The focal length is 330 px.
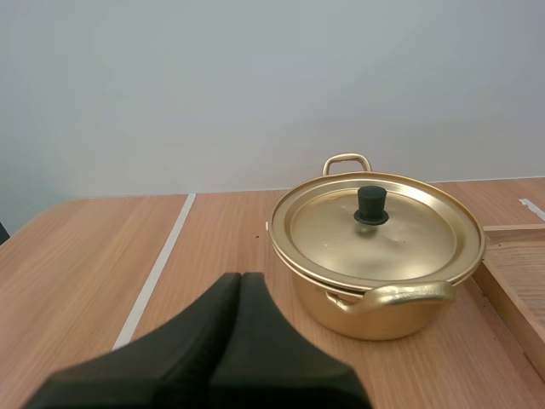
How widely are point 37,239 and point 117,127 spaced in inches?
6.92

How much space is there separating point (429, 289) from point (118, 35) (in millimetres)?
419

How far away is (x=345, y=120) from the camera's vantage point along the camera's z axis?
437 mm

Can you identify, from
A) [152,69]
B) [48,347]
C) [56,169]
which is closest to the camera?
[48,347]

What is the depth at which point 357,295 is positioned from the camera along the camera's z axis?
0.706 ft

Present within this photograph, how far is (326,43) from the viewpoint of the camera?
38.7 centimetres

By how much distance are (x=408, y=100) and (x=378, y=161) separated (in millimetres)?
90

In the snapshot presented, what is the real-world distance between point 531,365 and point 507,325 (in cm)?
3.3

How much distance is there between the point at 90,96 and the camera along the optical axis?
1.396 ft

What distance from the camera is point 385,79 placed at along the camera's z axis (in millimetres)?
408

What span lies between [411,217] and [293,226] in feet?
0.33

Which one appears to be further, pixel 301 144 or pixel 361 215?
pixel 301 144

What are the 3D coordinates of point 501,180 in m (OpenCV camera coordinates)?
(0.323, -0.034, 0.476)

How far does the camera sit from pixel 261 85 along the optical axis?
1.362 ft

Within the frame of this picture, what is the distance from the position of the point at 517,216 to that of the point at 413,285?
0.949 ft

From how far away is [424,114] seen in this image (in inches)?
16.95

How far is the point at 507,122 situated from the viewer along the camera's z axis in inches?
17.07

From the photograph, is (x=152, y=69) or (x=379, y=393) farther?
(x=152, y=69)

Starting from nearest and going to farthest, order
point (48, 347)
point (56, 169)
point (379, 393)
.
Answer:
1. point (379, 393)
2. point (48, 347)
3. point (56, 169)

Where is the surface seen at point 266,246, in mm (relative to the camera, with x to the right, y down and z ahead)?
(-14, 49, 377)

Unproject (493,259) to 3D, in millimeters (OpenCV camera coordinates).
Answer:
(209, 54, 320)

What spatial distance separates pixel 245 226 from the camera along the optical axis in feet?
1.36
